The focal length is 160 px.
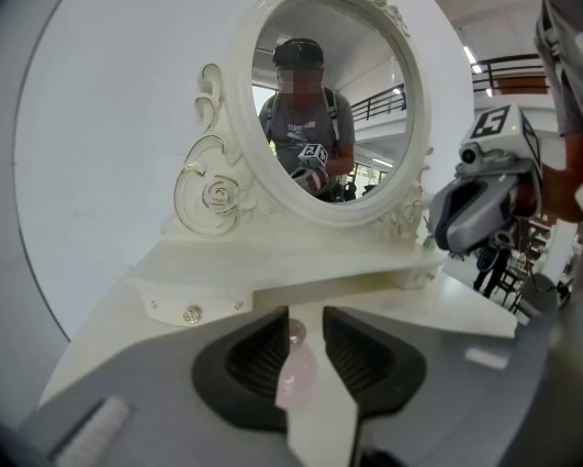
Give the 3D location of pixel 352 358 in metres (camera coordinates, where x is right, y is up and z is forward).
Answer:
(0.029, -0.061, 0.067)

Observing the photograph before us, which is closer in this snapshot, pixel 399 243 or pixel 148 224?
pixel 148 224

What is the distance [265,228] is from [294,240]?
0.072 meters

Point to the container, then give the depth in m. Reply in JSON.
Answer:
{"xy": [299, 373], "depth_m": 0.194}

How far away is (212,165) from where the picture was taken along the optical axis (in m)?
0.260

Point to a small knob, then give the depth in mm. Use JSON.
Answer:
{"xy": [193, 315], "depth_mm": 217}

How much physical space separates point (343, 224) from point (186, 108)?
0.396 m

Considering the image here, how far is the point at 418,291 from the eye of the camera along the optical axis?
397 mm

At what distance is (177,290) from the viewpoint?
202 millimetres

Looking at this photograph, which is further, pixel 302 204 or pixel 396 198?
pixel 396 198

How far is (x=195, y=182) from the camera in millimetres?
261

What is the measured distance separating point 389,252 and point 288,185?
1.081 feet

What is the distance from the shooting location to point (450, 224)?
104 millimetres

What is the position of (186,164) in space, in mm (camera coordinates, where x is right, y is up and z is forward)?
(-184, 117, 247)

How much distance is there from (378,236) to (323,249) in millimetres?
195

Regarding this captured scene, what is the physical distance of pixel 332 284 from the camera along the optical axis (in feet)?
1.330

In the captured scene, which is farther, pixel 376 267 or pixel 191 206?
pixel 376 267

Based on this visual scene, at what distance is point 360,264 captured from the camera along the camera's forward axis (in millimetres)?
331

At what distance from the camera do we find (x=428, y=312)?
1.048ft
